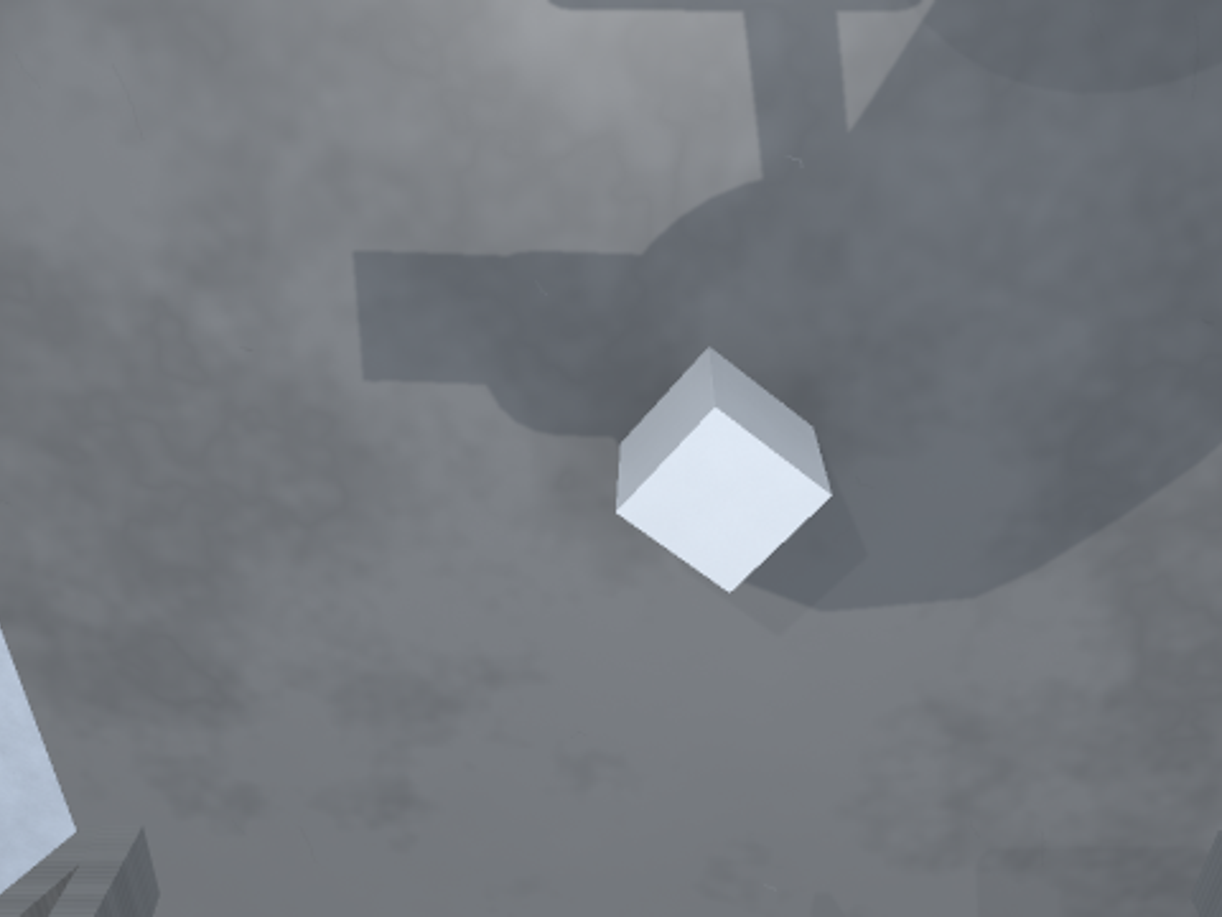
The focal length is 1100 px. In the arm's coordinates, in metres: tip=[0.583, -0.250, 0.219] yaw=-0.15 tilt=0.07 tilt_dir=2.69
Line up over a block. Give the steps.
Block: at (721, 472)
Spot straight below the gripper: (669, 217)
Gap right in the picture ≈ 0.015 m
Gap up in the picture ≈ -0.049 m
Picture right, in the arm's axes = (cos(yaw), sin(yaw)) = (cos(-0.15), sin(-0.15)) = (0.989, -0.149)
Picture up, in the arm's axes = (-sin(yaw), cos(yaw)) = (0.149, 0.989)
Move = gap right * picture right + gap up * picture up = 0.015 * (0.989, -0.149) + (-0.049) * (0.149, 0.989) = (0.008, -0.051) m
Goal = tip + move = (0.583, -0.250) + (0.008, -0.051) = (0.591, -0.301) m
Length of the move = sqrt(0.008^2 + (-0.051)^2) = 0.052 m
Lined up already (within 0.02 m)? 0.052 >= 0.02, so no
